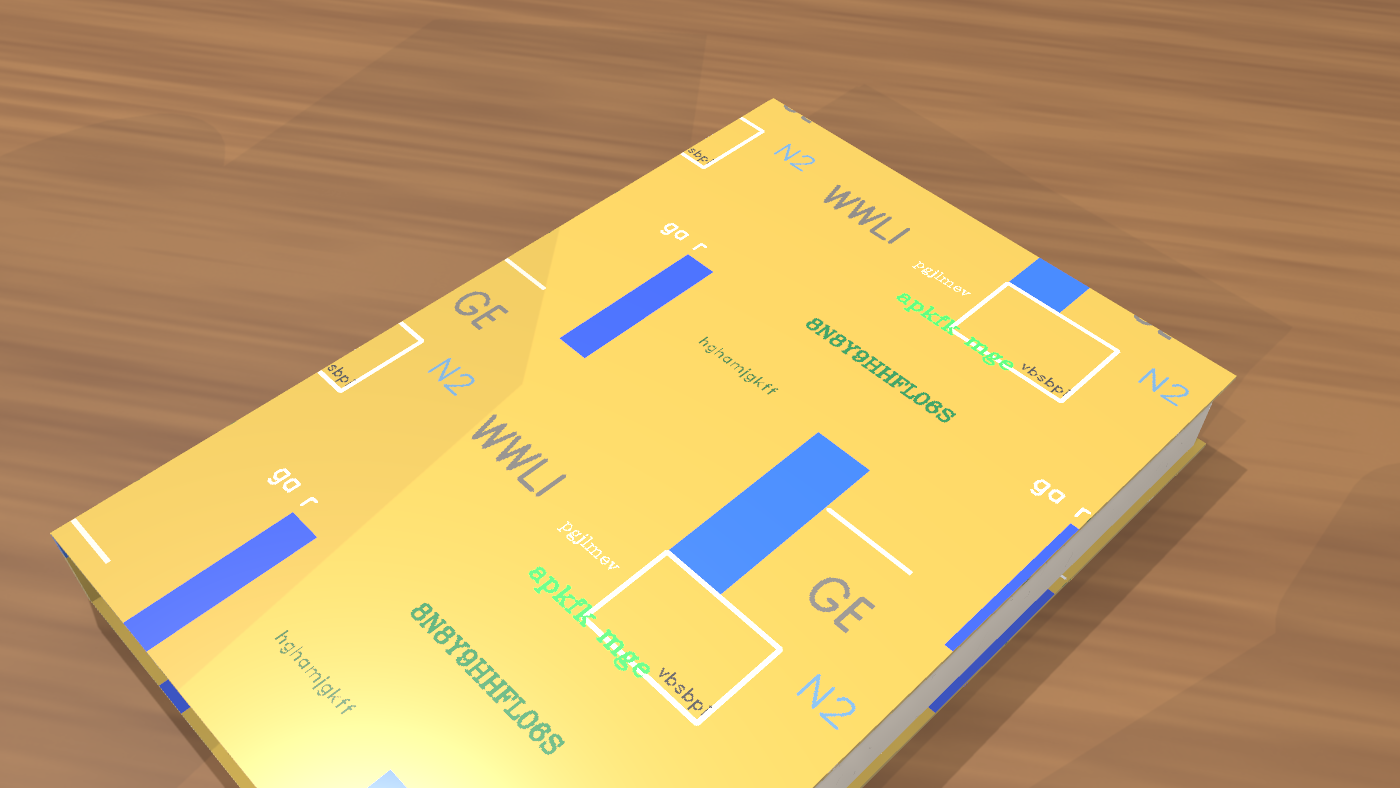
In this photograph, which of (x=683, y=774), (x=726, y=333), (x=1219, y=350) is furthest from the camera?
(x=1219, y=350)

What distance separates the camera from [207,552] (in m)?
0.217

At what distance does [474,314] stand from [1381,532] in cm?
17.2

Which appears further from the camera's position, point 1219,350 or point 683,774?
point 1219,350

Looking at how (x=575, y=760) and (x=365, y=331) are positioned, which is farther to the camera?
(x=365, y=331)

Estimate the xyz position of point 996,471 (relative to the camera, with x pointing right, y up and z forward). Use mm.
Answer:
(50, -13, 230)

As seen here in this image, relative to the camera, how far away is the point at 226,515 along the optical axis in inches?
8.75

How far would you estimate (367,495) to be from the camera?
225 millimetres

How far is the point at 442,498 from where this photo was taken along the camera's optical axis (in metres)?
0.225

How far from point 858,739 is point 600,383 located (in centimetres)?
8.1

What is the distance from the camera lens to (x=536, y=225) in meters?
0.301

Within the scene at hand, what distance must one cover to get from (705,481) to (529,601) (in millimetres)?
37

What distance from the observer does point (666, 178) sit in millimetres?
281

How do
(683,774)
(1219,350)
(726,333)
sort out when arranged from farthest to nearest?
(1219,350), (726,333), (683,774)

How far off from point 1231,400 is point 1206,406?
31 millimetres

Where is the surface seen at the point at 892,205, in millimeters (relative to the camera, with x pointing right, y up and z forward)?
(39, 38, 276)

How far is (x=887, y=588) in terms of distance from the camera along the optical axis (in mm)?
214

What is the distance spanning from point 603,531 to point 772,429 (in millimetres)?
36

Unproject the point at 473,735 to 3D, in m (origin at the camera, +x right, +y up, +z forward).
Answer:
(-0.033, -0.050, 0.197)

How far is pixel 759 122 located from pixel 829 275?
0.163 ft

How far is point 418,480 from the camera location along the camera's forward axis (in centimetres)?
22.8

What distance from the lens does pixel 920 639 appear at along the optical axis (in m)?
0.208

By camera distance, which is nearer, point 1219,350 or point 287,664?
point 287,664
